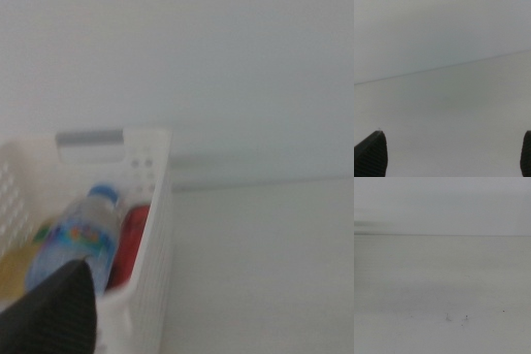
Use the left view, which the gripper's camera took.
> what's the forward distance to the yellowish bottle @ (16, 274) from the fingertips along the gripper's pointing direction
approximately 28.4 centimetres
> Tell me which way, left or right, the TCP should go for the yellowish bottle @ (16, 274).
left
